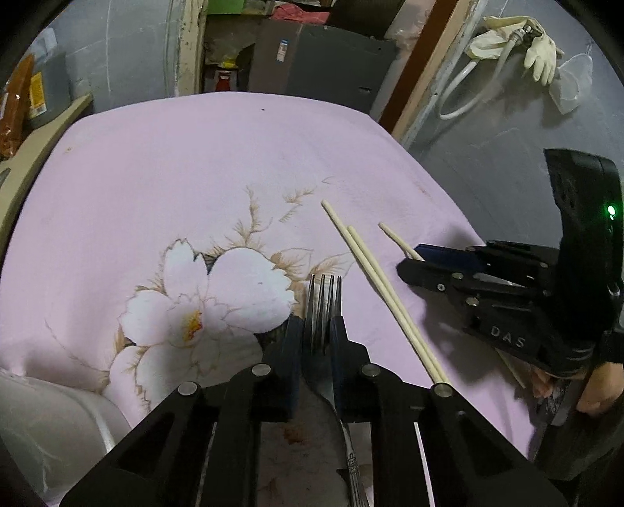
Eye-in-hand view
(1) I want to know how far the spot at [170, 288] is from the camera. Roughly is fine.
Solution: 11 cm
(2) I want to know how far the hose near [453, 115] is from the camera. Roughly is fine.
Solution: 57 cm
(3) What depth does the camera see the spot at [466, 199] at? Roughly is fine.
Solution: 69 cm
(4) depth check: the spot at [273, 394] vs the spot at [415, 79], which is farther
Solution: the spot at [415, 79]
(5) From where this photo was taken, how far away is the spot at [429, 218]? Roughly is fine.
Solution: 21 cm
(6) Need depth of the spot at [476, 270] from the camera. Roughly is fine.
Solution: 15 cm
